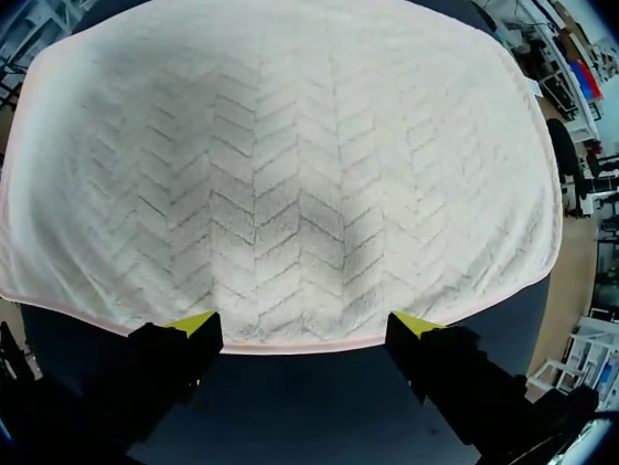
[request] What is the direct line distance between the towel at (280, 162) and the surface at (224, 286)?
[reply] ~8.0 cm.
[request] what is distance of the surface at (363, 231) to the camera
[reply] ~13.7 cm.
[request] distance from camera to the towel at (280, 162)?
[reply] ~13.2 cm.
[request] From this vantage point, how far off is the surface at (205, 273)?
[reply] ~12.7 cm.
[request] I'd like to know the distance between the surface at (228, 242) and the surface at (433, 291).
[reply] ~13.8 cm.
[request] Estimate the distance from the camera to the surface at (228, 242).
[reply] ~12.8 cm.
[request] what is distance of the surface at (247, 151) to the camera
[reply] ~12.9 cm.
